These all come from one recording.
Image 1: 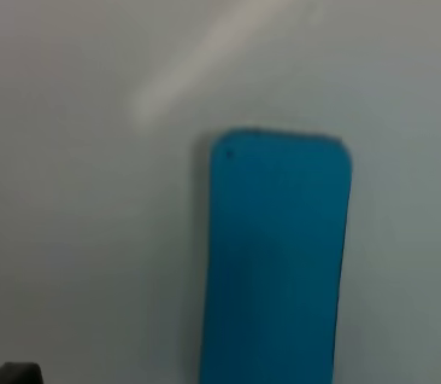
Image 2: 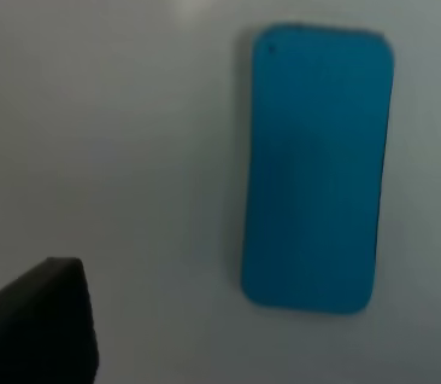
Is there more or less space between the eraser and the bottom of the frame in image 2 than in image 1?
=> more
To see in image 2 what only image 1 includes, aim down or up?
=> up
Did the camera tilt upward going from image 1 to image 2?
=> no
